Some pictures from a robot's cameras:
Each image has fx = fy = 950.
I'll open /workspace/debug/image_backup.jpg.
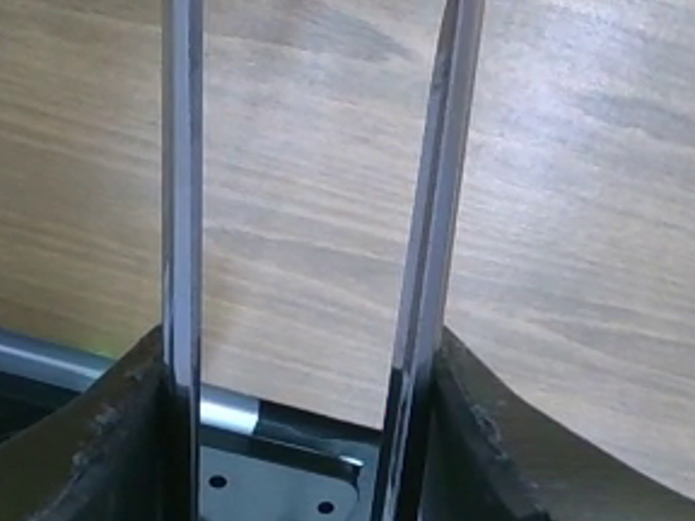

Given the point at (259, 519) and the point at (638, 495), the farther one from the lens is the point at (259, 519).
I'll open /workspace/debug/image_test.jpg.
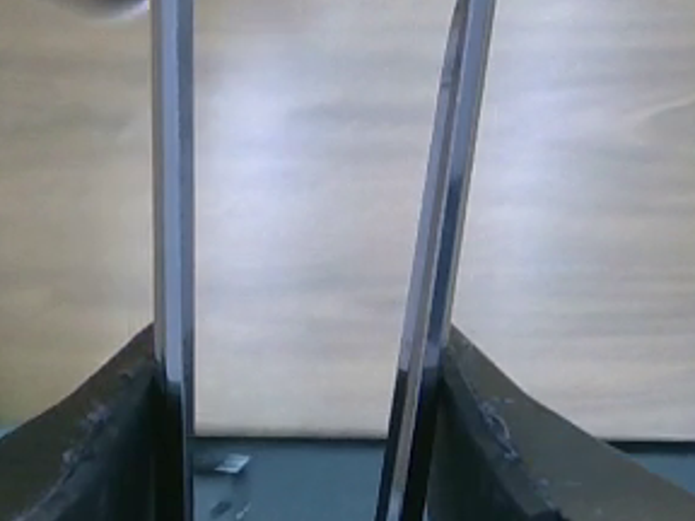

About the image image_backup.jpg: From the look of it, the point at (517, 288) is 0.308m from the camera.
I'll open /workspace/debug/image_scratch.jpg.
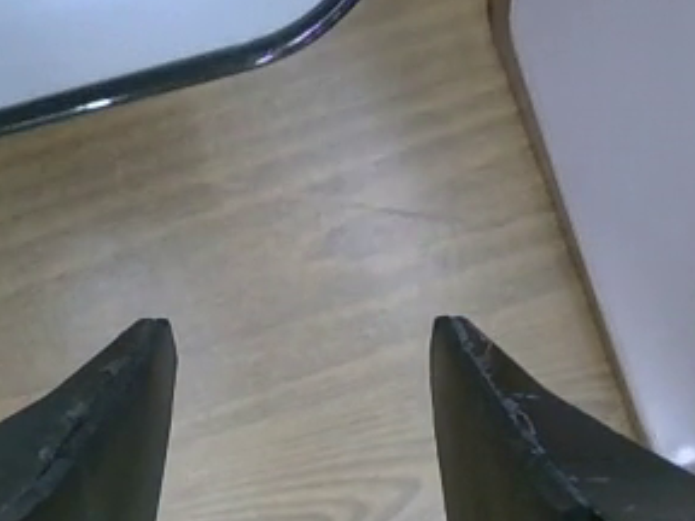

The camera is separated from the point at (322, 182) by 0.229m.
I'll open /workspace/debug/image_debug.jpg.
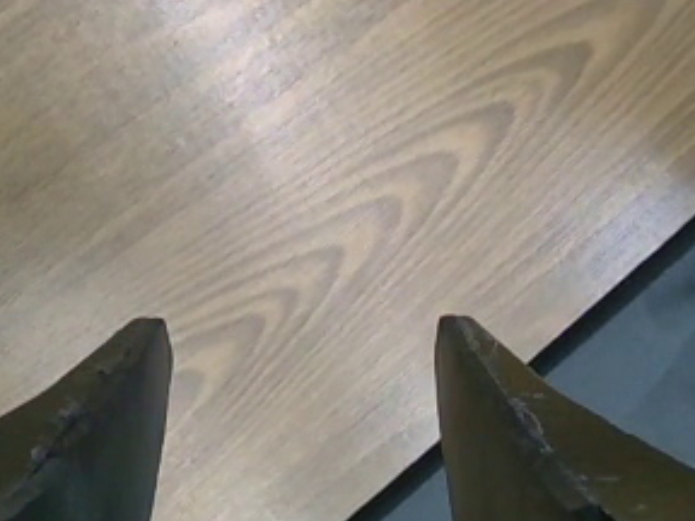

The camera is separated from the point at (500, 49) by 0.248m.
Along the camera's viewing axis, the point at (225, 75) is 0.214m out.
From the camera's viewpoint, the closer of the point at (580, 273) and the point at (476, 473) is the point at (476, 473).
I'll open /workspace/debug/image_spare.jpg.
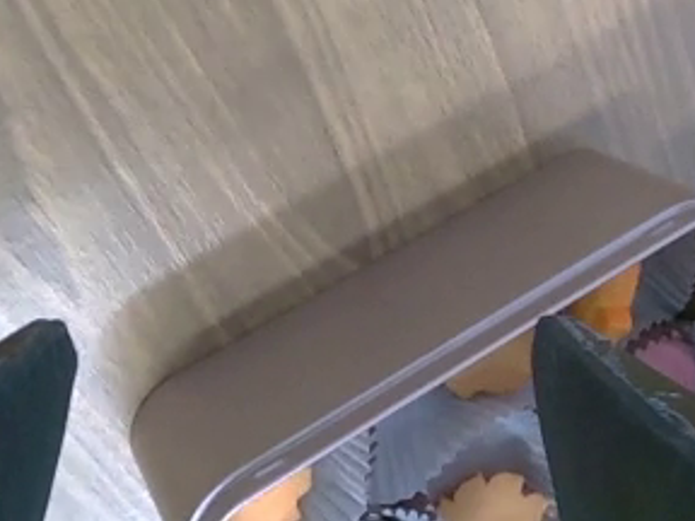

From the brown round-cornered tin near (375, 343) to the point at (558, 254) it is 0.057m.
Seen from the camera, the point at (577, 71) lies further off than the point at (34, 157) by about 0.065m.
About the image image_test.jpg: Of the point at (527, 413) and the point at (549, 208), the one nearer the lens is the point at (527, 413).
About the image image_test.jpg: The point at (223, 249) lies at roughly 0.354m from the camera.
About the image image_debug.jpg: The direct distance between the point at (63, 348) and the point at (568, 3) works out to 0.159m.
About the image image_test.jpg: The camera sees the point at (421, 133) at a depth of 0.347m.
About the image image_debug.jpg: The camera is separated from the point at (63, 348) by 0.214m.
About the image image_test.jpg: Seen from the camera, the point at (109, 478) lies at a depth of 0.095m.
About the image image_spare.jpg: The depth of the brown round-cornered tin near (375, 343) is 0.258m.
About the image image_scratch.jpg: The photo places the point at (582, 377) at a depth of 0.270m.
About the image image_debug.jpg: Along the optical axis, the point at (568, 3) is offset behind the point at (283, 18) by 0.038m.
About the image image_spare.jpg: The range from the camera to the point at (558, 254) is 0.266m.
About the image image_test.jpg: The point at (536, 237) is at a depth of 0.371m.
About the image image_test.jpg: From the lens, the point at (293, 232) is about 0.356m away.
